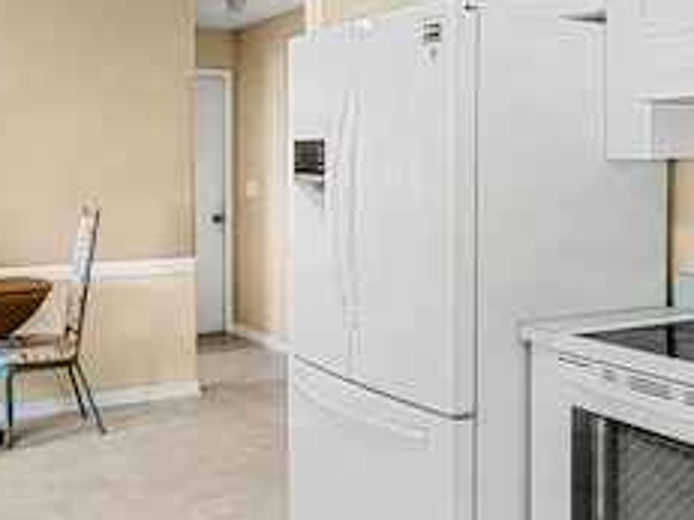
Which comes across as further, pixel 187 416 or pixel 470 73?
pixel 187 416

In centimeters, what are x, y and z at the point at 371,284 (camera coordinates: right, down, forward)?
(7, 6, 298)

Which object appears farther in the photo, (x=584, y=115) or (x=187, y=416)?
(x=187, y=416)

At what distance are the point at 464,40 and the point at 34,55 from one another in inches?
129

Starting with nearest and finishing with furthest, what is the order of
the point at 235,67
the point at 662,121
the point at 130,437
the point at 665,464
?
the point at 665,464 < the point at 662,121 < the point at 130,437 < the point at 235,67

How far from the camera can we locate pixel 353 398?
3080 millimetres

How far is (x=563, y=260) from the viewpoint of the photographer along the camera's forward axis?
2869 mm

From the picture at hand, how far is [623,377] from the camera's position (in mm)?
2408

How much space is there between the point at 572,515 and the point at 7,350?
3098 millimetres

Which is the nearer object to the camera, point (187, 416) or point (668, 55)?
point (668, 55)

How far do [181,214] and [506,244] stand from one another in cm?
328

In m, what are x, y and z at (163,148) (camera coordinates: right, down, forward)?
(-1.07, -0.65, 5.61)

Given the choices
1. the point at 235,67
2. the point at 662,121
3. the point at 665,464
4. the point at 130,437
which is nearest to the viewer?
the point at 665,464

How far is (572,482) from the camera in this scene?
2.60 metres

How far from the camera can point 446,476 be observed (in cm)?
275

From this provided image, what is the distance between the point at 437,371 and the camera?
275 cm

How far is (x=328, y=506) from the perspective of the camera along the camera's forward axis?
3288mm

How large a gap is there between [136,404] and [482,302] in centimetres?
330

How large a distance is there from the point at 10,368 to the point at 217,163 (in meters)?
3.09

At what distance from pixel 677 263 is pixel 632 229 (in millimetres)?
201

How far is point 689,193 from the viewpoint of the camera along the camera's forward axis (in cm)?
301

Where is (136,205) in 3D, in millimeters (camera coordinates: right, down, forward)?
(-1211, -317, 5558)

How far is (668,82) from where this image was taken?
2.61 metres
